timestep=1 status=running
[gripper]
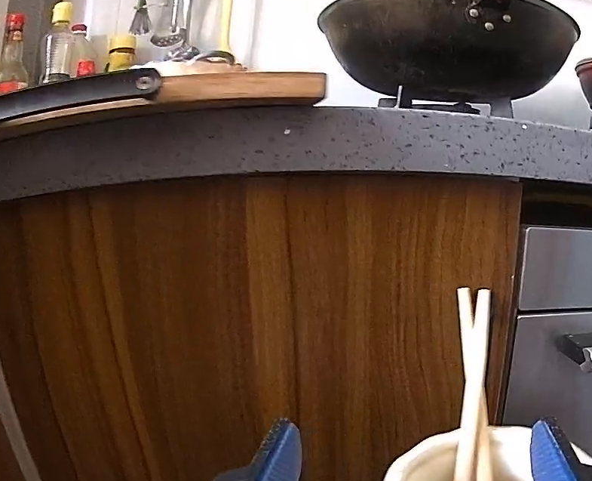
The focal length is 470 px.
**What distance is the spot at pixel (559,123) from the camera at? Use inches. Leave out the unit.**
34.3

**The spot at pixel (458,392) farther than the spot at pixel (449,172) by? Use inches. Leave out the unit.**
2.4

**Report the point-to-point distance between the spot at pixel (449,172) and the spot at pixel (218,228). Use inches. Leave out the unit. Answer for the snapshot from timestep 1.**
6.6

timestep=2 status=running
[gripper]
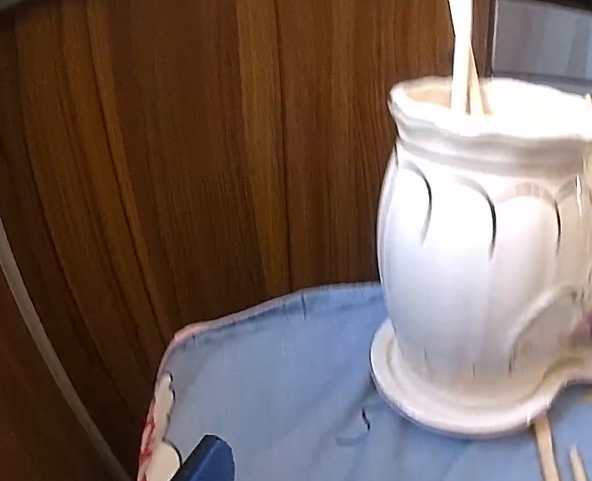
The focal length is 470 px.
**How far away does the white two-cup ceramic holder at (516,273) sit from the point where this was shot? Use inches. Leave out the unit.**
5.6

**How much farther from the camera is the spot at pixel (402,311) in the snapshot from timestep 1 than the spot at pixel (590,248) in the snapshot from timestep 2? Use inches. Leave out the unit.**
8.1

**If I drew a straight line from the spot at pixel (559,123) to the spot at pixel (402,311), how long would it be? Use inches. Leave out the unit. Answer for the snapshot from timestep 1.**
30.4

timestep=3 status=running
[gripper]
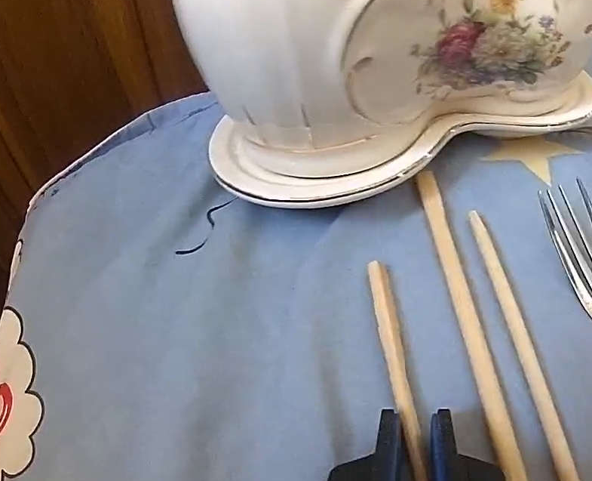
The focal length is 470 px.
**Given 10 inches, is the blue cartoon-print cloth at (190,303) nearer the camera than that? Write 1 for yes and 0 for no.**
1

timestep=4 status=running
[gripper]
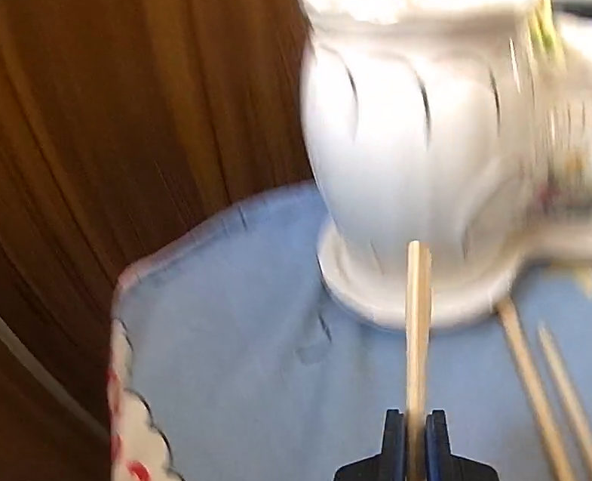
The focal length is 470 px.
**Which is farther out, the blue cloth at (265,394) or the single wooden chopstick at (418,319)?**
blue cloth

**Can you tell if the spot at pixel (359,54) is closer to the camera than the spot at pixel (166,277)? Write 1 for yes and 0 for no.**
1

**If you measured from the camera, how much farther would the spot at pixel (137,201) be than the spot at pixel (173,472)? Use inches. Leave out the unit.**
9.1

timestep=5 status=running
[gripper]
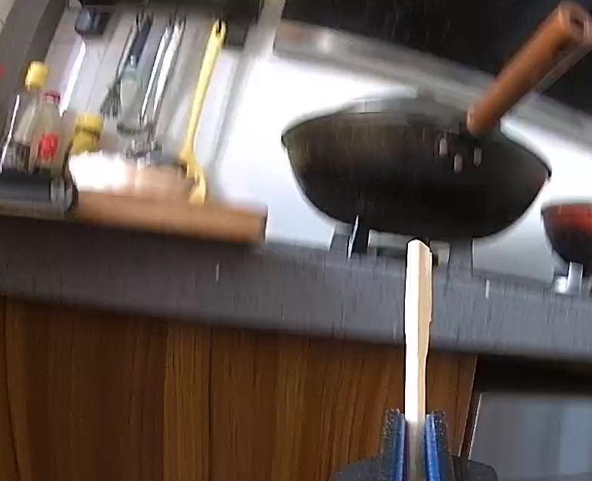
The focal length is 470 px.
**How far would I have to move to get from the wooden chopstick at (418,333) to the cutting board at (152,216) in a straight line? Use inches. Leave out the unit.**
5.9

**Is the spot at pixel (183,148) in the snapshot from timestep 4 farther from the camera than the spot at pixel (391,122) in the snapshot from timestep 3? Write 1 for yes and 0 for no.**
1

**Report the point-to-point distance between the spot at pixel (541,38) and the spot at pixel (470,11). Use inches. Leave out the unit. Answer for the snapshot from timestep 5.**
23.5

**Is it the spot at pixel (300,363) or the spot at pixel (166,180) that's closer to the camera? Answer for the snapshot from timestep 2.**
spot at pixel (300,363)

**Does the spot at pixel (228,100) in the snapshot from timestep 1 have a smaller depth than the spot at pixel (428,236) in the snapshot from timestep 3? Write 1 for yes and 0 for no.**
0

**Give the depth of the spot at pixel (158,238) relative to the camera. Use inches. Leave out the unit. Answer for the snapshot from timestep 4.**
17.2

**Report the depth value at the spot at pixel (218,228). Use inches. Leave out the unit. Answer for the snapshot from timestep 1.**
13.4

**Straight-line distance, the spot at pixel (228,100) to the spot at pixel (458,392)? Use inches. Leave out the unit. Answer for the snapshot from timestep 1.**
11.7

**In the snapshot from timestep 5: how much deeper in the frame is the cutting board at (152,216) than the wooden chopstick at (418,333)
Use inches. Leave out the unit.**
3.7

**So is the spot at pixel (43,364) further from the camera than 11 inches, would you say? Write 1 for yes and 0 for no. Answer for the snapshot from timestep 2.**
1

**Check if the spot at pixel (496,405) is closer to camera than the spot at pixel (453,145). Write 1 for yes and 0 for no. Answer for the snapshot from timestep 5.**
1

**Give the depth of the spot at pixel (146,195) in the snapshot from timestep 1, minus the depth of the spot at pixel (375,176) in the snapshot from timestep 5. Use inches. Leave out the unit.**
-6.3

